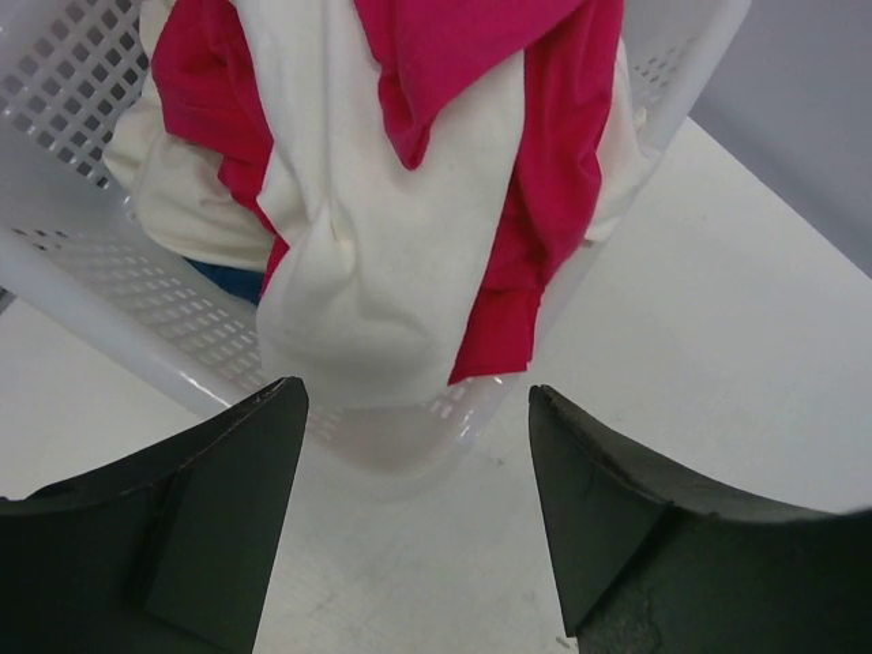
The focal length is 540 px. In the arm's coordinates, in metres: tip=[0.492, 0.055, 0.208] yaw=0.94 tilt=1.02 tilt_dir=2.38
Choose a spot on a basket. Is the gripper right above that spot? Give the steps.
Basket: at (76, 258)
Where the gripper would land: (397, 395)
Offset right in the picture ≈ -0.141 m
Offset up in the picture ≈ 0.061 m
Picture right, in the arm's axes = (cos(yaw), sin(yaw)) = (cos(0.94), sin(0.94)) = (0.590, 0.808)
Picture up, in the arm's axes = (-sin(yaw), cos(yaw)) = (-0.808, 0.590)
Move = offset right * picture right + offset up * picture up = -0.141 * (0.590, 0.808) + 0.061 * (-0.808, 0.590) = (-0.132, -0.078) m
Target = tip + move = (0.492, 0.055) + (-0.132, -0.078) = (0.360, -0.023) m
Distance to move = sqrt((-0.132)^2 + (-0.078)^2) = 0.153 m
Lined up (within 0.02 m)? 0.153 >= 0.02, so no
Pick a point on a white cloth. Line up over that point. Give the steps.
White cloth: at (185, 210)
Where the gripper would land: (397, 395)
Offset right in the picture ≈ -0.093 m
Offset up in the picture ≈ 0.085 m
Picture right, in the arm's axes = (cos(yaw), sin(yaw)) = (cos(0.94), sin(0.94)) = (0.590, 0.808)
Picture up, in the arm's axes = (-sin(yaw), cos(yaw)) = (-0.808, 0.590)
Move = offset right * picture right + offset up * picture up = -0.093 * (0.590, 0.808) + 0.085 * (-0.808, 0.590) = (-0.124, -0.025) m
Target = tip + move = (0.492, 0.055) + (-0.124, -0.025) = (0.368, 0.030) m
Distance to move = sqrt((-0.124)^2 + (-0.025)^2) = 0.126 m
Lined up before moving (within 0.02 m)? 0.126 >= 0.02, so no
